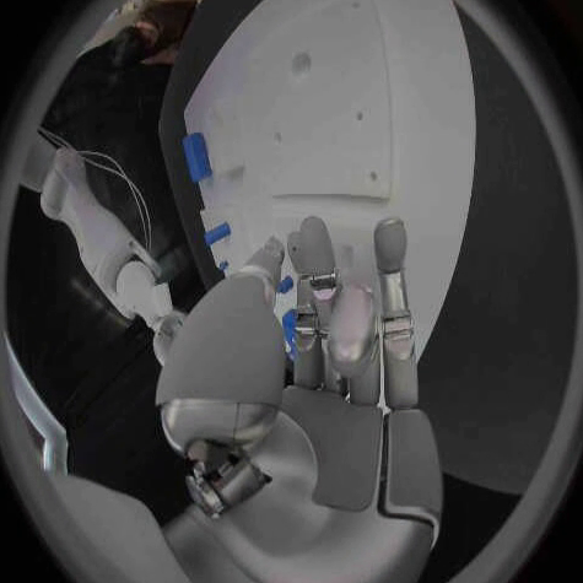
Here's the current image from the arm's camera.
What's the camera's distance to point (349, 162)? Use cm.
The camera is 9.2 centimetres from point (349, 162).
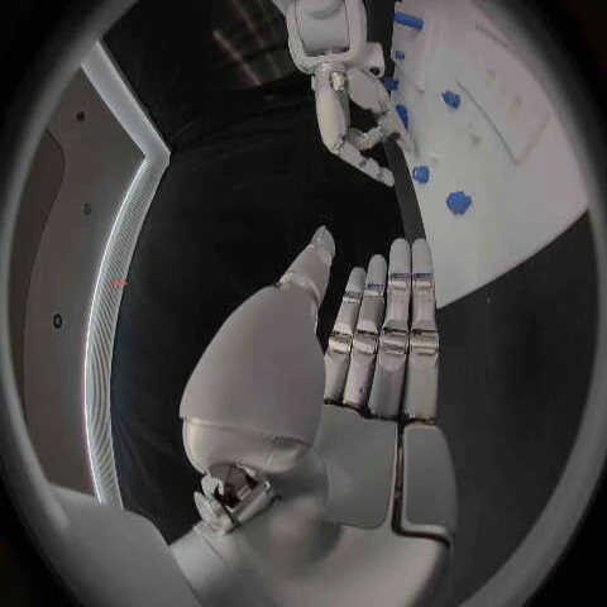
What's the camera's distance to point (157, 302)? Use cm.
The camera is 73.7 centimetres from point (157, 302).
